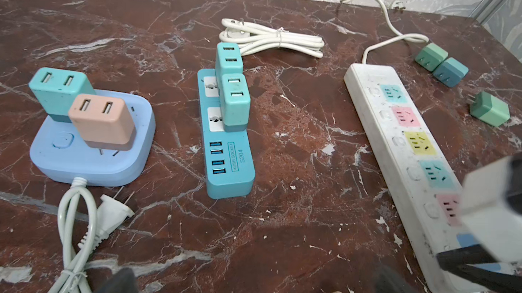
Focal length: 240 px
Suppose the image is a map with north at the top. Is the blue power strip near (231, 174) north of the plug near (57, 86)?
no
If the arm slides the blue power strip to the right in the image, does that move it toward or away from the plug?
away from
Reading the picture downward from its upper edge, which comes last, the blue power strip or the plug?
the blue power strip
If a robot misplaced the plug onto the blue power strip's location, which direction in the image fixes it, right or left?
left
